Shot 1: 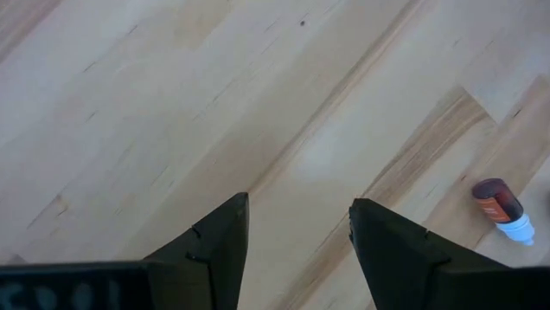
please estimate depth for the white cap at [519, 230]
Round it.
Along the camera's viewing axis, the white cap at [519, 230] is 7 inches out.
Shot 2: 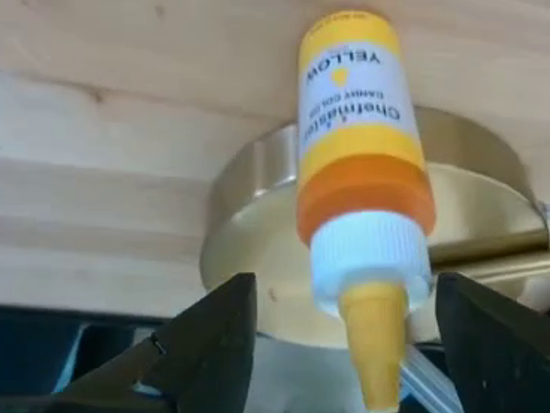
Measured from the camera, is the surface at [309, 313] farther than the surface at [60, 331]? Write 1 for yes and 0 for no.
0
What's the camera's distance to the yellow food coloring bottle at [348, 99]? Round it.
The camera is separated from the yellow food coloring bottle at [348, 99] by 5 inches.
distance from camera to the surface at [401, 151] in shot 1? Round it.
Relative to the camera, the surface at [401, 151] in shot 1 sits at a depth of 7 inches.
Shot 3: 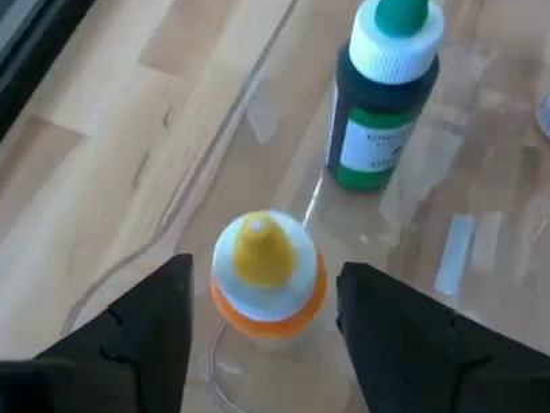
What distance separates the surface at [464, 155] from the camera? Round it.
The distance from the camera to the surface at [464, 155] is 9 inches.
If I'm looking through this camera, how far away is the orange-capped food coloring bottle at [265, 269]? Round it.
The orange-capped food coloring bottle at [265, 269] lies at roughly 4 inches from the camera.
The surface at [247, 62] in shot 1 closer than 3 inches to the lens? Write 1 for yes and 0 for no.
0
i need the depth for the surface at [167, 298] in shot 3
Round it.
From the look of it, the surface at [167, 298] in shot 3 is 3 inches from the camera.
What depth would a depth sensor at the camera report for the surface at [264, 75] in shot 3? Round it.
The distance from the camera to the surface at [264, 75] in shot 3 is 10 inches.
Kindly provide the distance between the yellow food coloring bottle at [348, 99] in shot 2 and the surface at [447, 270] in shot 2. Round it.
The actual distance between the yellow food coloring bottle at [348, 99] in shot 2 and the surface at [447, 270] in shot 2 is close to 5 inches.
